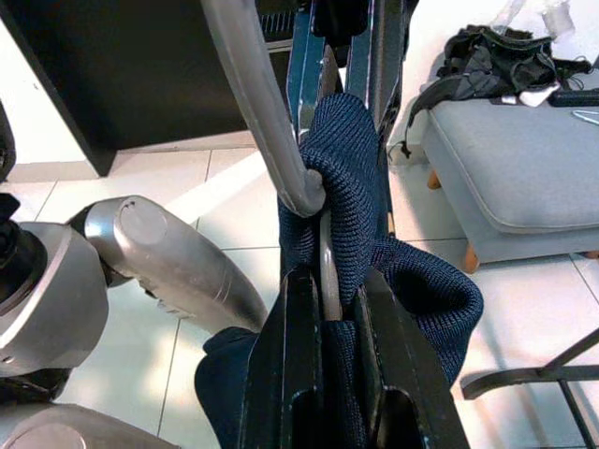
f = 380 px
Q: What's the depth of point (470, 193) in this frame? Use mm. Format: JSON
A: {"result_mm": 842}
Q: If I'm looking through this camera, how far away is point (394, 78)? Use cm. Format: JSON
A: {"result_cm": 10.8}
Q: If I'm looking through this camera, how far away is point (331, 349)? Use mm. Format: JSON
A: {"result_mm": 76}
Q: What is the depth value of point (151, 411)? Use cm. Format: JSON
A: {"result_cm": 82.0}
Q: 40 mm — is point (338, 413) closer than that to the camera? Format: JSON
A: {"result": false}
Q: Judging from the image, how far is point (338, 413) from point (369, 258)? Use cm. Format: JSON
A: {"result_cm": 3.3}
